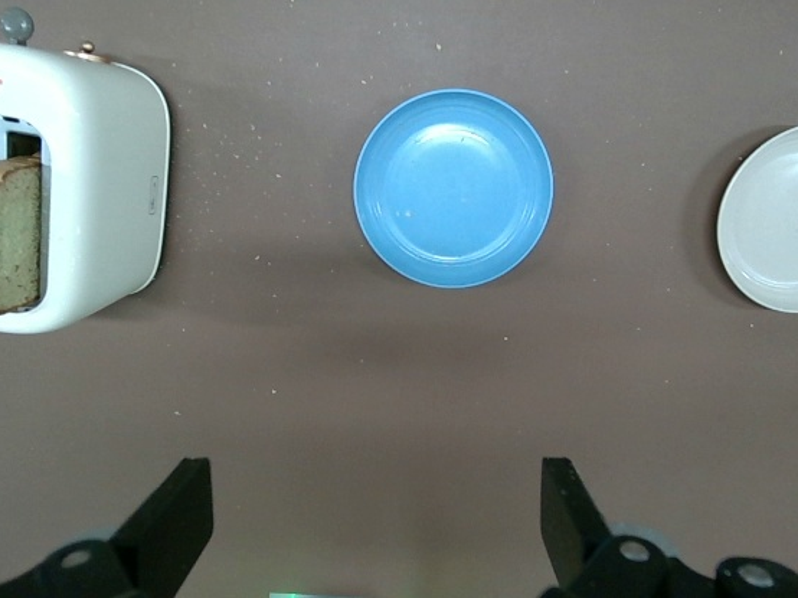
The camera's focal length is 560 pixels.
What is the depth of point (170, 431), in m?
0.637
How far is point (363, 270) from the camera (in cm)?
59.9
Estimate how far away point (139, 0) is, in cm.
53.6
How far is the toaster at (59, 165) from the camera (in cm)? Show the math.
True span ~ 21.4 cm
Edges: (59, 52), (59, 327)
Span in the image = 327 - 52 = 275 px
Distance from the camera = focal length * true span / span in the image = 560 * 21.4 / 275 = 43.6 cm
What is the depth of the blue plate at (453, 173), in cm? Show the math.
True span ~ 19.8 cm
Edges: (453, 90), (453, 287)
Span in the image = 287 - 90 = 197 px
Distance from the camera = focal length * true span / span in the image = 560 * 19.8 / 197 = 56.3 cm
